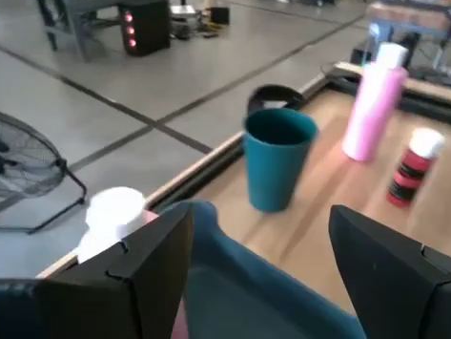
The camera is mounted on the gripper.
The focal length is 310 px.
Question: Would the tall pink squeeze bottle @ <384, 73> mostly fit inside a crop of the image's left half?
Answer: No.

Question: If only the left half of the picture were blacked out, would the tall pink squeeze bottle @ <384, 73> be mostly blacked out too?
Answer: No.

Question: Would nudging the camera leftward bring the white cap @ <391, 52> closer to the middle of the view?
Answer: No.

